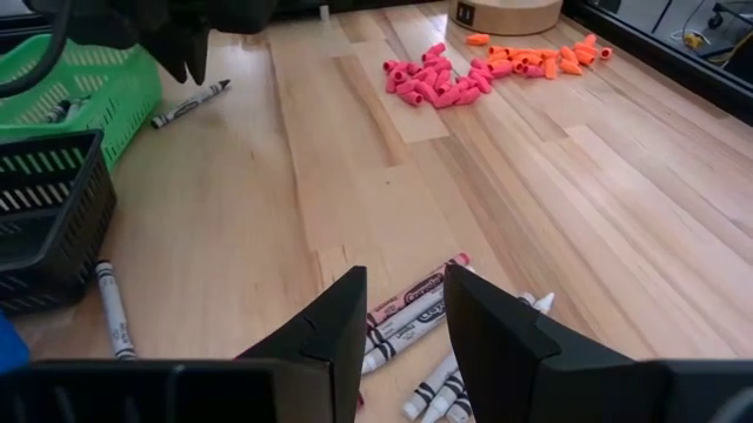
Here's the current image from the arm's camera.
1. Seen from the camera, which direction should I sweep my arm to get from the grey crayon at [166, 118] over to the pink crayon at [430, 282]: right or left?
right
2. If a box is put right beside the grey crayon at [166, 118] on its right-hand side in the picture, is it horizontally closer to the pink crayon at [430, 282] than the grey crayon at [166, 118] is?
yes
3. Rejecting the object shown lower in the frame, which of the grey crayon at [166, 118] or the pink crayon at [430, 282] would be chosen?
the grey crayon
